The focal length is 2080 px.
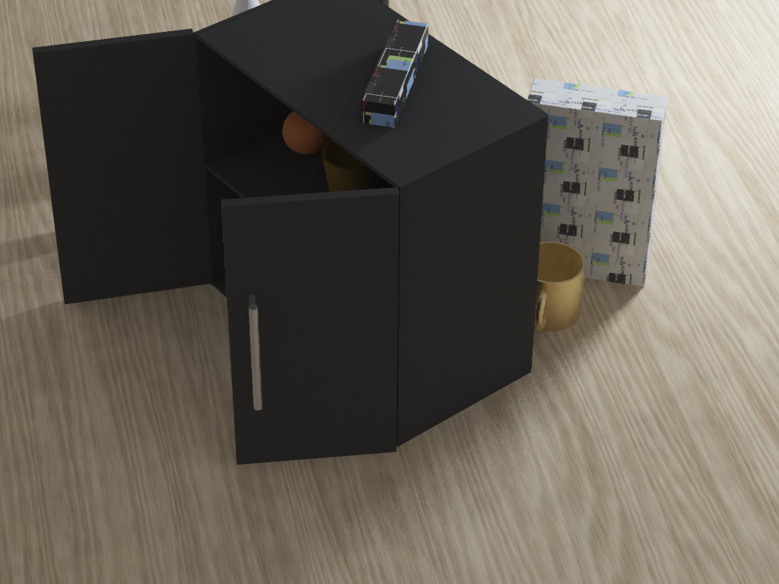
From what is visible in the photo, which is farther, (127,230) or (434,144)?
(127,230)

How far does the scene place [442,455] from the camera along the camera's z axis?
263.6 cm

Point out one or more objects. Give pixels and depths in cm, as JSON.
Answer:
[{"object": "mug", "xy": [558, 287], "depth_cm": 277.0}]

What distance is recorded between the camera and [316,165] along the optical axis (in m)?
2.756

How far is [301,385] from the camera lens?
2.543 meters

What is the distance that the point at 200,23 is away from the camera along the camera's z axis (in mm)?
3406

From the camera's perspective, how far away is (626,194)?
2799mm

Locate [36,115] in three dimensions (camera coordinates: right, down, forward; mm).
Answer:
(-545, -272, 3202)

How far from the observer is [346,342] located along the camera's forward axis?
250.8 centimetres

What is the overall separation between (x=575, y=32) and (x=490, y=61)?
0.545 ft

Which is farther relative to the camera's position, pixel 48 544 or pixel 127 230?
pixel 127 230

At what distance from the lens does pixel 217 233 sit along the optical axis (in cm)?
284.1

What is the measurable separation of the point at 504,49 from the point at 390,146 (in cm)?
95.3

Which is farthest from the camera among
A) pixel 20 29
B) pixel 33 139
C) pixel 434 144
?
pixel 20 29

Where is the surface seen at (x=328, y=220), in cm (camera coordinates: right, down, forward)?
(-7.0, -8.3, 238.4)

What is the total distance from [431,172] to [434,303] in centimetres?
20.3

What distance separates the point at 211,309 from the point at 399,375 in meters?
0.390

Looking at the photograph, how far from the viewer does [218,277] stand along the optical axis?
2.889 m
